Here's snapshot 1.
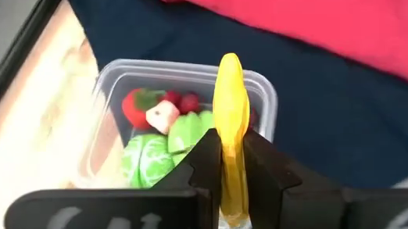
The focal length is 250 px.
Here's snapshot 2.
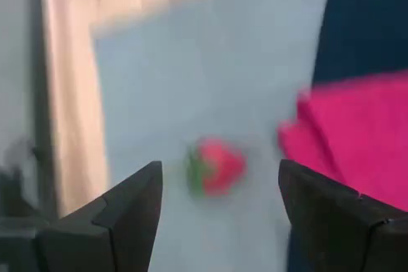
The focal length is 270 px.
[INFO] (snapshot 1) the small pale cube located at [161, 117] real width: 28 millimeters.
